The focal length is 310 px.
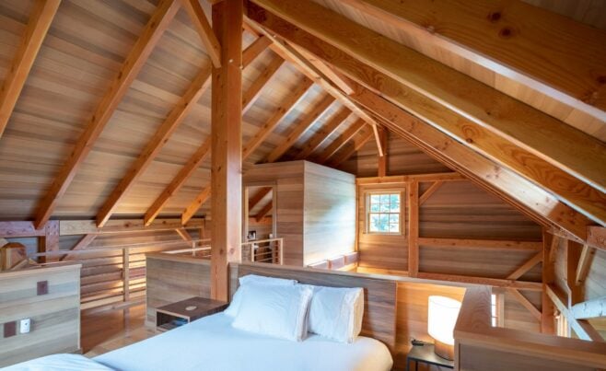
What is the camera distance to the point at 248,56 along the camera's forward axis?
361cm

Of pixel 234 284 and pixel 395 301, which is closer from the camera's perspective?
pixel 395 301

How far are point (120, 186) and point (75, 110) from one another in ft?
4.90

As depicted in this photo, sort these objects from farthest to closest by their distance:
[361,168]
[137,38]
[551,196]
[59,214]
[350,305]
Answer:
[361,168] > [59,214] > [137,38] > [551,196] > [350,305]

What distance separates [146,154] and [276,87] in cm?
205

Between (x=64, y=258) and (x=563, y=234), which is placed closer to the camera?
(x=563, y=234)

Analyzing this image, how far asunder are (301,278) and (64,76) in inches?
117

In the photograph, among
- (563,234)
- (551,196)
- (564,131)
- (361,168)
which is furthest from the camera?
(361,168)

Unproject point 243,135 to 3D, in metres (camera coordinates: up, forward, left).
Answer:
(0.82, 5.19, 0.98)

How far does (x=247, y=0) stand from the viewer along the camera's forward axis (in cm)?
304

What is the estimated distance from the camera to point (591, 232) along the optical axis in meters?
2.32

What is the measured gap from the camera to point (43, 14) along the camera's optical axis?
2.47 metres

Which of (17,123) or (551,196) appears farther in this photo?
(17,123)

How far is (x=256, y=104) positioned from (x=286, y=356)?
3697mm

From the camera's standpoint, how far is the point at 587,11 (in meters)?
0.73

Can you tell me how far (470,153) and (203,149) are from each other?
371cm

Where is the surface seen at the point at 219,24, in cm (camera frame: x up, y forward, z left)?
(156, 303, 81)

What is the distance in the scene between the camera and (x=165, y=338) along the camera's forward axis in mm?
2104

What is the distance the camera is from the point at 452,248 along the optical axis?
6293mm

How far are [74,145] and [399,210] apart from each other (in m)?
5.84

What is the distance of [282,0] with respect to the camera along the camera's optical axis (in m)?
2.12

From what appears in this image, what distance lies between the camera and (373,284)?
2277 mm

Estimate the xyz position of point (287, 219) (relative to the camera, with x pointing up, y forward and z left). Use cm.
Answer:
(-58, 532, 26)
